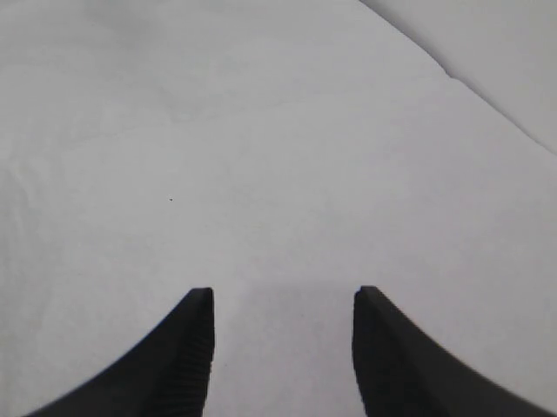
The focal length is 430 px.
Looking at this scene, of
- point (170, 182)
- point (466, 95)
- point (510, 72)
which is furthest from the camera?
point (466, 95)

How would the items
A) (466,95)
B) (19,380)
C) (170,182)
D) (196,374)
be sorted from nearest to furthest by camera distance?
(196,374)
(19,380)
(170,182)
(466,95)

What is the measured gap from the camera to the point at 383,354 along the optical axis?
0.096 meters

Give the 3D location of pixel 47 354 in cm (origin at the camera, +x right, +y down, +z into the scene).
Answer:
(-10.9, 7.7, 19.8)

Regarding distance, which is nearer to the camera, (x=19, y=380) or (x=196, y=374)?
(x=196, y=374)

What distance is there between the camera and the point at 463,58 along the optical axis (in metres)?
0.373

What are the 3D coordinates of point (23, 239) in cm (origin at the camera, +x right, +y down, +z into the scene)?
(-14.4, 2.8, 23.8)

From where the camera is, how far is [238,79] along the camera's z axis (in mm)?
367

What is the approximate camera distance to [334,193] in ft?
0.937

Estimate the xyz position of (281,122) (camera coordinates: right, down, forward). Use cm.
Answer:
(-0.1, -5.2, 33.2)

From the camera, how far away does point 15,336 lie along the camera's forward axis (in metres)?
0.202

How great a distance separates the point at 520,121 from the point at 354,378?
0.243 m

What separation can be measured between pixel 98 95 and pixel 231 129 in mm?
109

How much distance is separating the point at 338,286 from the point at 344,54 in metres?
0.258

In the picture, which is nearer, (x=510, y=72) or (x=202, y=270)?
(x=202, y=270)

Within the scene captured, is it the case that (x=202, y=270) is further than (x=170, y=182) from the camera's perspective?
No

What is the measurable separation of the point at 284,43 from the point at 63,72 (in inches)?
7.82

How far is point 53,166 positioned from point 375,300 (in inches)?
9.73

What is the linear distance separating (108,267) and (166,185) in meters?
0.066

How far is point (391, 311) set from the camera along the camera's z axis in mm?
100

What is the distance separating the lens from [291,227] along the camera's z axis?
0.860ft

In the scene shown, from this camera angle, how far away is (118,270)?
230 millimetres

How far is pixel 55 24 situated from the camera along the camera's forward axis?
39.9 cm
